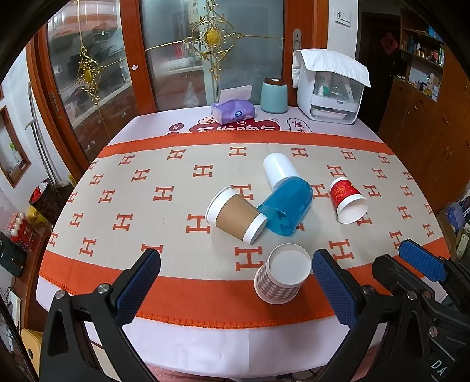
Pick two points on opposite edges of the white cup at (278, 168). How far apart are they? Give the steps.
Real size ~ 6.0 cm
Endpoints: (265, 175), (291, 162)
Size in the image = sqrt((291 - 265)**2 + (175 - 162)**2) = 29 px
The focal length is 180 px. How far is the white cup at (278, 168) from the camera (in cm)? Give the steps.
Distance = focal length * real size / size in the image = 180 * 6.0 / 29 = 37.2 cm
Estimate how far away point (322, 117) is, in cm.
61.7
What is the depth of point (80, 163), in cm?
92.7
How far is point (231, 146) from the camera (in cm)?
50.0
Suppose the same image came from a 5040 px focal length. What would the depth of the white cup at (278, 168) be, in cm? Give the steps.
Distance = focal length * real size / size in the image = 5040 * 6.0 / 29 = 1042.8 cm
